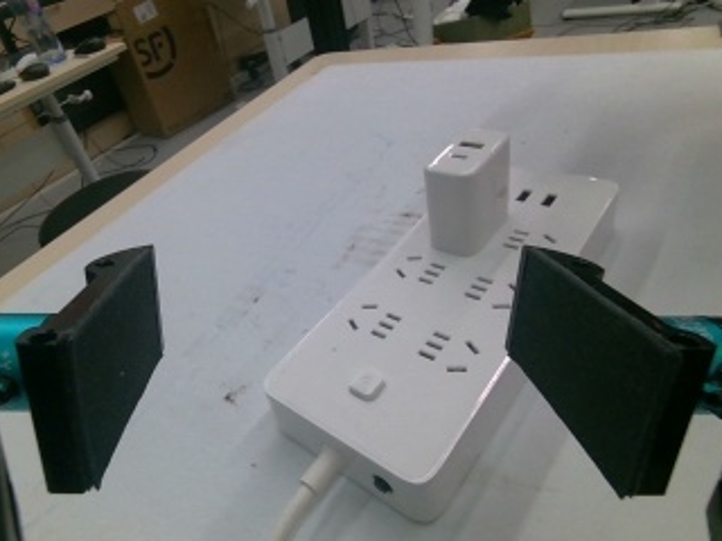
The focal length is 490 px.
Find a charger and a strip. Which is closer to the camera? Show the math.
Charger: pixel (468, 192), depth ≈ 23.4 cm
Strip: pixel (427, 373), depth ≈ 20.6 cm
Comparison: 20.6 < 23.4
Answer: strip
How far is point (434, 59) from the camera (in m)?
0.592
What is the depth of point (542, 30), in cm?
244.8
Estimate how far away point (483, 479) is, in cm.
19.5
